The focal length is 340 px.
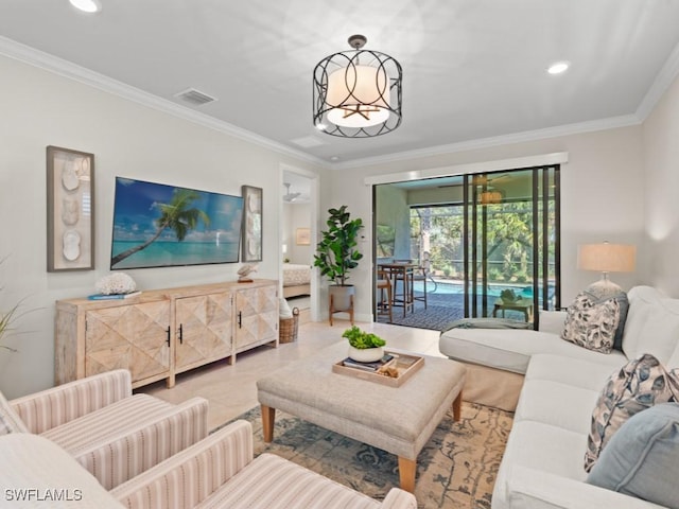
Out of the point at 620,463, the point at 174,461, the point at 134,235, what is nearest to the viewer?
the point at 620,463

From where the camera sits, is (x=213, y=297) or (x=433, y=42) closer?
(x=433, y=42)

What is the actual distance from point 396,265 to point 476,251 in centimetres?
173

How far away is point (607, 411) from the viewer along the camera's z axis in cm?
112

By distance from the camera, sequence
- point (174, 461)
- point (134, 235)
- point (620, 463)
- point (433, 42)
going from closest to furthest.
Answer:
1. point (620, 463)
2. point (174, 461)
3. point (433, 42)
4. point (134, 235)

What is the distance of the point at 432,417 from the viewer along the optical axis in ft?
5.78

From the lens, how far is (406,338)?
15.0 feet

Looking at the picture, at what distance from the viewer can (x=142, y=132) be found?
320 cm

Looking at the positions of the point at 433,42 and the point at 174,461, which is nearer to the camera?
the point at 174,461

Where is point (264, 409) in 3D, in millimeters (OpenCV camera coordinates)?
(-467, 971, 2100)

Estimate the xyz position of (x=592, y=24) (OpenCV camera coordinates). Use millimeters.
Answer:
(1631, -1480, 2166)

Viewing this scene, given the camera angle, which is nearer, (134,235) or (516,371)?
(516,371)

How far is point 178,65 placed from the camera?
8.74ft

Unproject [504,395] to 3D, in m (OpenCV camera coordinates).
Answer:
(1.26, 1.07, 2.56)

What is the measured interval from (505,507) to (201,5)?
2.80 meters

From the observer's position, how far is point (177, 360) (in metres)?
3.07

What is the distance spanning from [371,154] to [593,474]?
15.7 ft

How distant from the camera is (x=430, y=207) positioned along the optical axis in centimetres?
840

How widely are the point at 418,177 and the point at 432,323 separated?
7.63 ft

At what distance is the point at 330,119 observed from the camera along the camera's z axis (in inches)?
89.0

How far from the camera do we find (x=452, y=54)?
249cm

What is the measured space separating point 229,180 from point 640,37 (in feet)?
12.6

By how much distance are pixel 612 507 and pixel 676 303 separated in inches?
72.6
